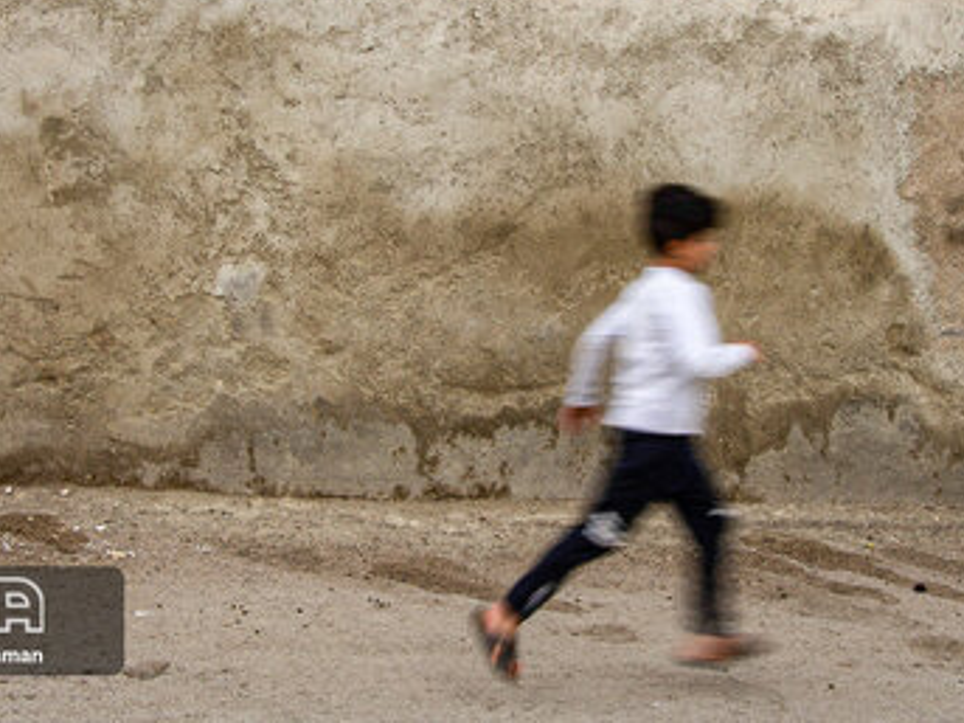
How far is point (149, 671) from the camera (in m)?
3.821
